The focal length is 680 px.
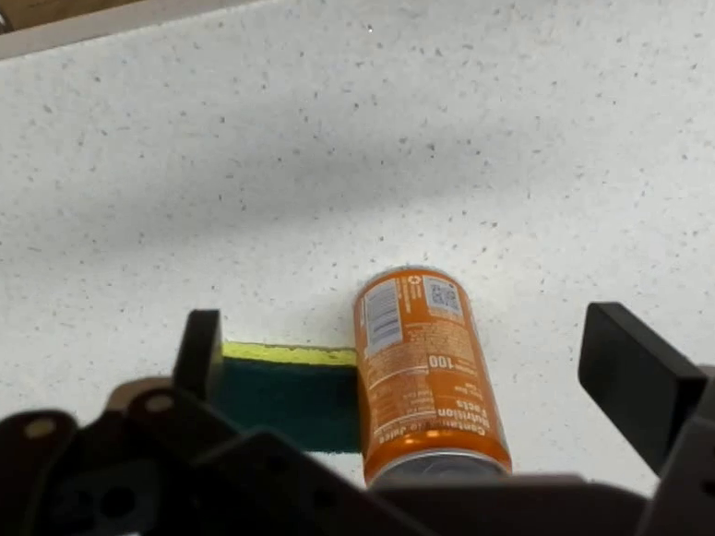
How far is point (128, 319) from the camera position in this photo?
1.104 feet

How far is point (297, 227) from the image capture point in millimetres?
307

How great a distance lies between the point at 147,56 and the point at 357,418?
8.55 inches

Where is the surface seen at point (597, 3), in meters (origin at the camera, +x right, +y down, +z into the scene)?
(0.085, -0.095, 0.254)

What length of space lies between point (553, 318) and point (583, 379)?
0.615 feet

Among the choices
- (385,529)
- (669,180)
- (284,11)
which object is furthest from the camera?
(669,180)

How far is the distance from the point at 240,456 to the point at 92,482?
31 mm

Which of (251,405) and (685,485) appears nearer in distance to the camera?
(685,485)

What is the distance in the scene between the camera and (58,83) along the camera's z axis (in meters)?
0.255

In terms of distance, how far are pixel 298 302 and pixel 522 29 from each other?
15.8 cm

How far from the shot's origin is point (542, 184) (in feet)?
0.995

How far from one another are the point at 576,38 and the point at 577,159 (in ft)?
0.176

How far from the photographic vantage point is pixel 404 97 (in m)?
0.271

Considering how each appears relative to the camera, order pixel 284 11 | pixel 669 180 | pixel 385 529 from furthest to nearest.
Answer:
pixel 669 180 → pixel 284 11 → pixel 385 529

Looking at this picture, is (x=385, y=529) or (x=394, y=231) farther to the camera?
(x=394, y=231)

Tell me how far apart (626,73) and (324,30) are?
0.385ft

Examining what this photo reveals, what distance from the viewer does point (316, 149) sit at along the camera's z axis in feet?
0.923

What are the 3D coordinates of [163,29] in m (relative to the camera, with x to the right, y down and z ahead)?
(-0.072, -0.089, 0.245)

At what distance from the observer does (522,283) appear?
0.338 meters

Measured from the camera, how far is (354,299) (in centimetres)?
33.7

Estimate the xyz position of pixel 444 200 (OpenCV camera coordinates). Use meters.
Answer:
(0.037, -0.030, 0.304)

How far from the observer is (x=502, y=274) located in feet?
1.093

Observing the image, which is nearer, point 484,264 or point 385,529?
point 385,529
